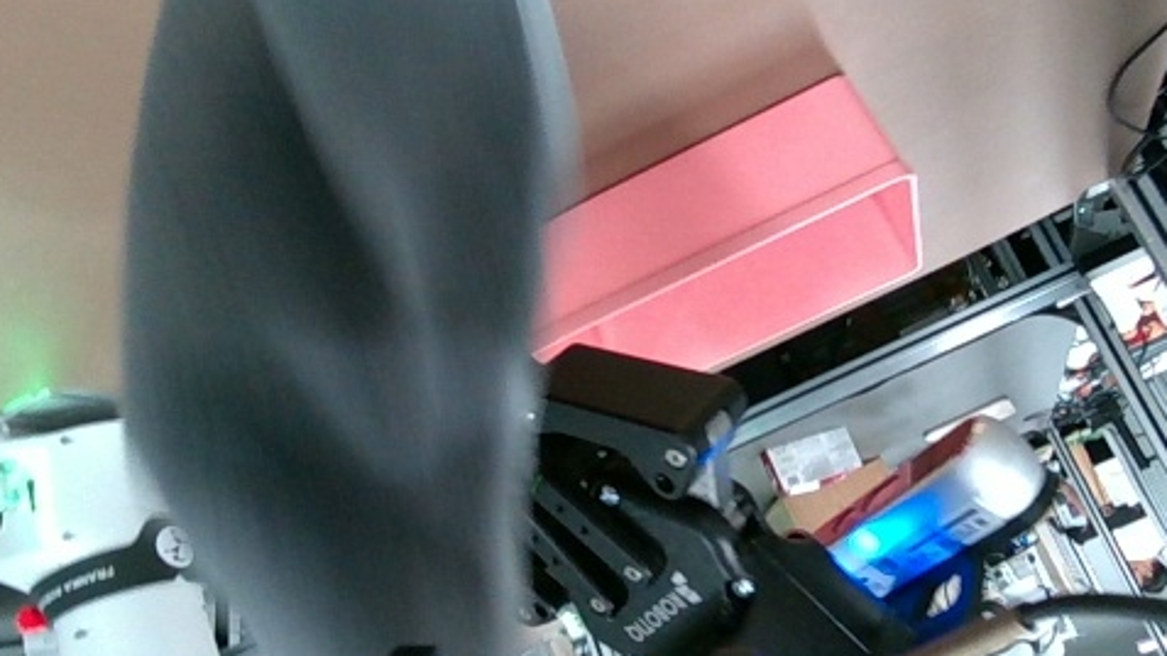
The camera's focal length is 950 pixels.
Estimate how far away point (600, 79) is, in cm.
63.7
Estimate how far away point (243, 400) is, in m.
0.198
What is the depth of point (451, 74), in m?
0.205
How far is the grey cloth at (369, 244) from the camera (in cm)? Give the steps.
Real size: about 9.2 cm
Opposite edges: (130, 216), (538, 264)
Size in pixels = sqrt((538 - 130)^2 + (264 - 216)^2) = 411 px
Depth = focal length * real size / size in pixels = 950 * 9.2 / 411 = 21.3 cm
